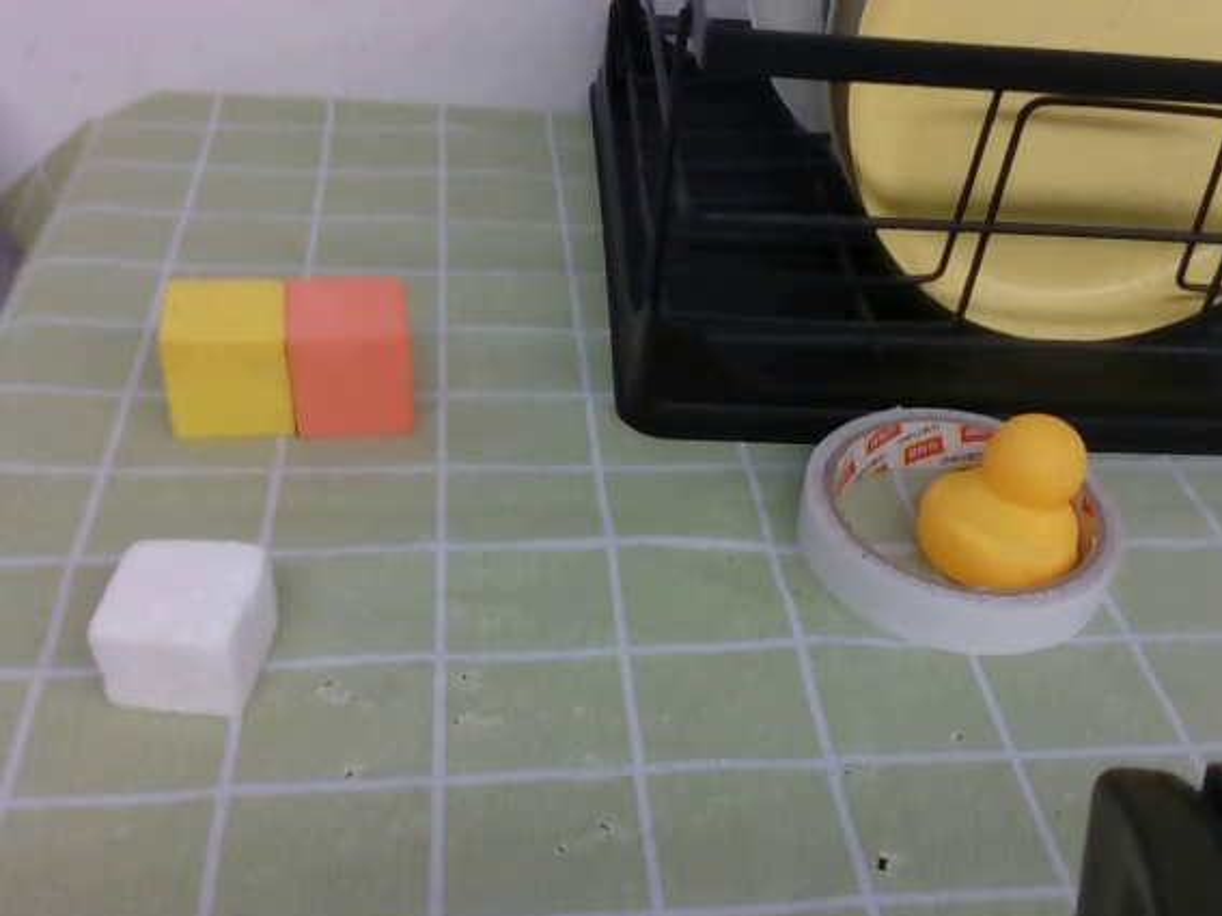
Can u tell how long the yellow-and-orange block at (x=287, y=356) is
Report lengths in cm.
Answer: 7.4cm
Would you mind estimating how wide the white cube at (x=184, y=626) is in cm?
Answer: 4.5cm
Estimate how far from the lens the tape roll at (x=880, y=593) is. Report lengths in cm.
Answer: 37.3cm
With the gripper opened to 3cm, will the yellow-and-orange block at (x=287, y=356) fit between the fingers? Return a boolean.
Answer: false
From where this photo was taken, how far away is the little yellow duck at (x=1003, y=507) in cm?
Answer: 38.5cm
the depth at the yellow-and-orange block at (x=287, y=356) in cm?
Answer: 40.6cm
